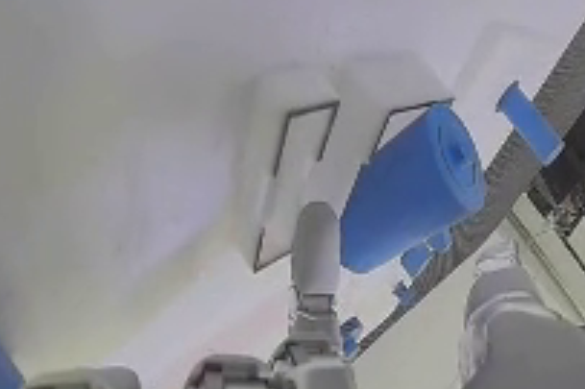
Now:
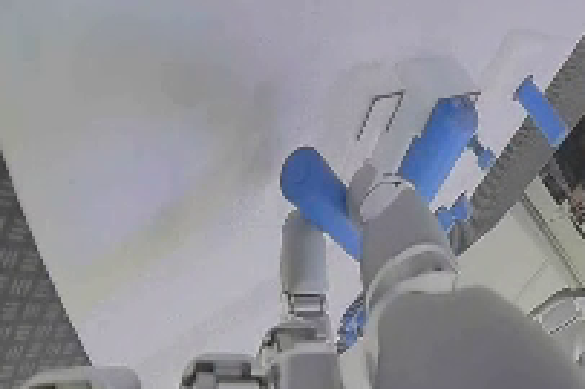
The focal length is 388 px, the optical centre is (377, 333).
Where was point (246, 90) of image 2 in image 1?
[92, 124]
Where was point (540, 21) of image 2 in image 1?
[527, 14]
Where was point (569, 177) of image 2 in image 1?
[554, 190]
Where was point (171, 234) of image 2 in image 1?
[35, 325]
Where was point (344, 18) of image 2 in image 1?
[237, 1]
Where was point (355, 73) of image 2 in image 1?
[270, 82]
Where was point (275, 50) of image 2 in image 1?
[125, 59]
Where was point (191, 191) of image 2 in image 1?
[47, 270]
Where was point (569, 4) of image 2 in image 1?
out of view
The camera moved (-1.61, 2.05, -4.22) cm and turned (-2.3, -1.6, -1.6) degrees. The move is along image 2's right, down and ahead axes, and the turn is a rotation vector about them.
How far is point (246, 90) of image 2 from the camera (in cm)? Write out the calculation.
Same point in image 1: (92, 124)
Lens distortion: too large to triangulate
Depth: about 10.5 cm
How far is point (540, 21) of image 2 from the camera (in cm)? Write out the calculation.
Same point in image 1: (527, 14)
Lens distortion: too large to triangulate
Depth: about 20.1 cm
